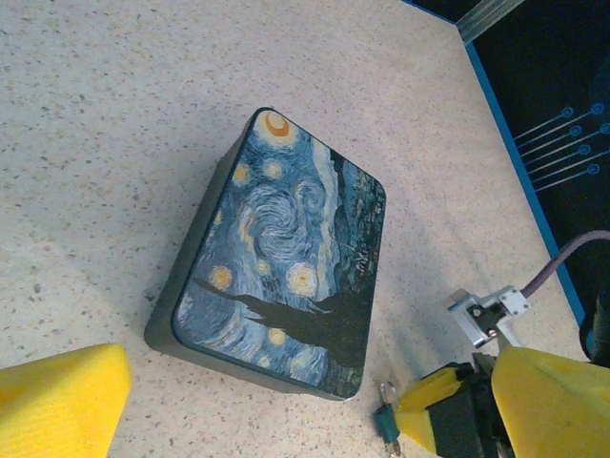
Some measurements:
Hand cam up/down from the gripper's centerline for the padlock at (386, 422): down
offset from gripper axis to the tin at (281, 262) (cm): 1.8 to the left, 5.2 down
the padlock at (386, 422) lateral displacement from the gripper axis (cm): 6.6 to the right
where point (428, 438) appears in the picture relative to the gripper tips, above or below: below
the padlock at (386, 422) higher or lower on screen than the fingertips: lower
